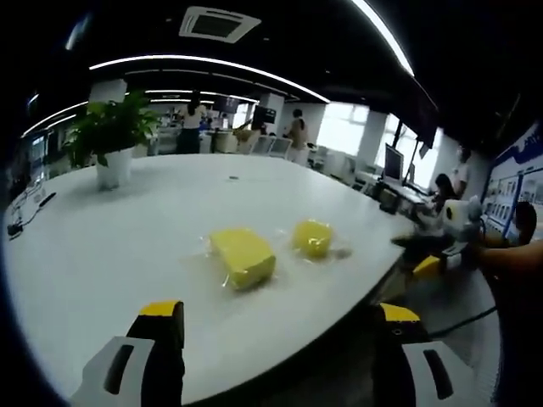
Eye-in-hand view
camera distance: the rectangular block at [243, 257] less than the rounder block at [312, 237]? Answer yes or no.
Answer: Yes
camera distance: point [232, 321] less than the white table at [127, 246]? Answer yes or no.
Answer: Yes
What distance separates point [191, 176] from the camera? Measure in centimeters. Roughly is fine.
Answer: I'd say 60cm.
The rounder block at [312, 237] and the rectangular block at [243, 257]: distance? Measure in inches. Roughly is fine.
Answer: It comes to 6in.
